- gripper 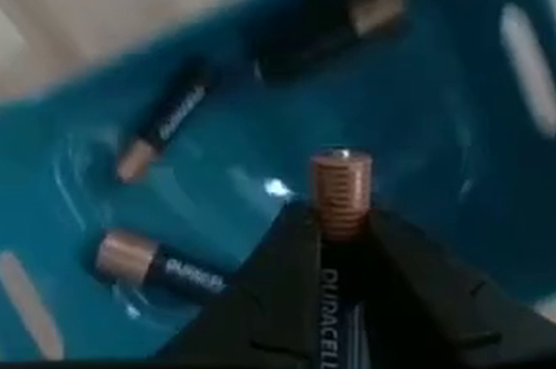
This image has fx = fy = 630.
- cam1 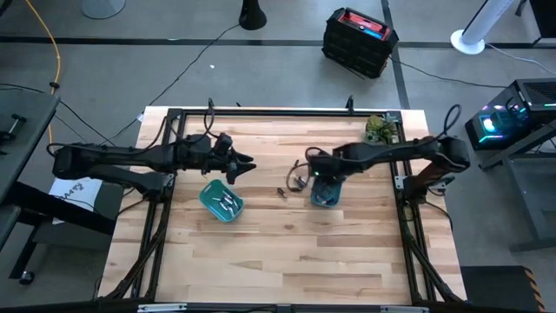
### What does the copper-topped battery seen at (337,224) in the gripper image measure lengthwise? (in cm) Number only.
1.4

